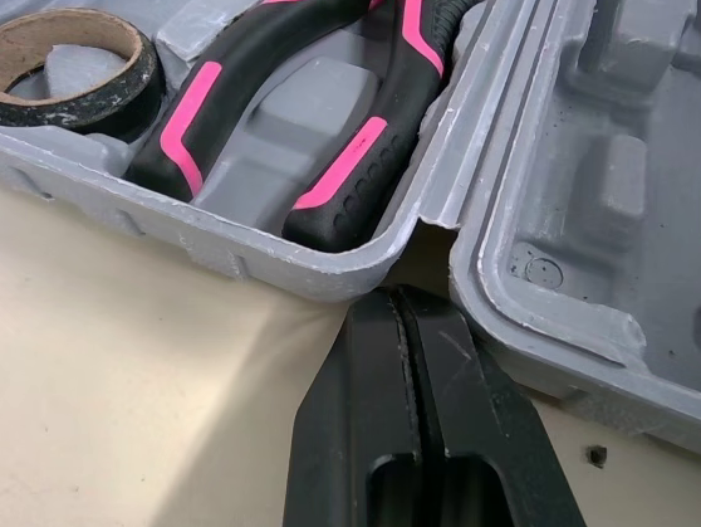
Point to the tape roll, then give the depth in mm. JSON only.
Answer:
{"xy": [52, 64], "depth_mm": 114}

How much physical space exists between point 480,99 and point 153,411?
0.09 metres

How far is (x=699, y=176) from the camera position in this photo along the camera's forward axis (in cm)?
11.9

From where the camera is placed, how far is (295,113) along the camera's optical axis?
0.11 m

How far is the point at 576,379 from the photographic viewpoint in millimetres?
74

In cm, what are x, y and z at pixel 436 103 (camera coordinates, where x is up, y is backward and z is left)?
(3.3, -10.0, -1.7)

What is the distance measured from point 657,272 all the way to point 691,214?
2.1 cm

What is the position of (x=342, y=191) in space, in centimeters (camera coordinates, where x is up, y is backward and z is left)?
(1.3, -8.8, 0.2)

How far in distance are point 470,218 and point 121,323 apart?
0.239ft

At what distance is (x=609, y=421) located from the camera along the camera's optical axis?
3.19 inches

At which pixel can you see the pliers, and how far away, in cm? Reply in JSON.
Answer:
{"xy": [364, 175], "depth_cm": 9.1}

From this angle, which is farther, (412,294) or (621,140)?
(621,140)

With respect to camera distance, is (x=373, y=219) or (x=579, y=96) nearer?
(x=373, y=219)

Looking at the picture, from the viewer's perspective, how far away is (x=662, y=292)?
10.2 cm

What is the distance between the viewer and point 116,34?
0.385 feet

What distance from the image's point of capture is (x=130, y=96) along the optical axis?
0.348 ft

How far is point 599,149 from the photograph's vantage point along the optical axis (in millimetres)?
116

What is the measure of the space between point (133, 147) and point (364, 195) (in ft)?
0.17

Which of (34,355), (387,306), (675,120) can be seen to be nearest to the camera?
(387,306)
